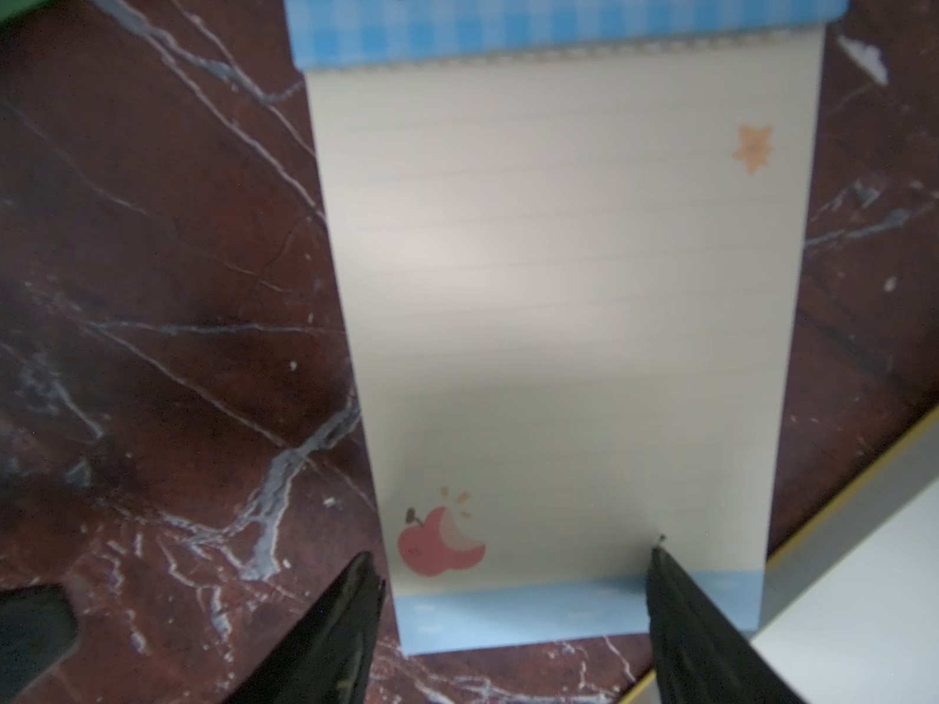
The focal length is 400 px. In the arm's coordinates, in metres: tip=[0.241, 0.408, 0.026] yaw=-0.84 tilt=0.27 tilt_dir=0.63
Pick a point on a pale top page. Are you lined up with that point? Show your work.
Pale top page: pixel (566, 247)
Going straight down, the gripper lands at: (509, 531)
Error right in the picture ~ 0.011 m
Error up in the picture ~ 0.071 m
Picture right, in the arm's axes = (cos(yaw), sin(yaw)) = (cos(-0.84), sin(-0.84)) = (0.667, -0.745)
Picture up, in the arm's axes = (-sin(yaw), cos(yaw)) = (0.745, 0.667)
Move = error right * picture right + error up * picture up = 0.011 * (0.667, -0.745) + 0.071 * (0.745, 0.667) = (0.060, 0.039) m
New position = tip + move = (0.241, 0.408) + (0.060, 0.039) = (0.301, 0.447) m
Length of the move = sqrt(0.060**2 + 0.039**2) = 0.072 m
Lined up (within 0.02 m)? 0.072 >= 0.02, so no
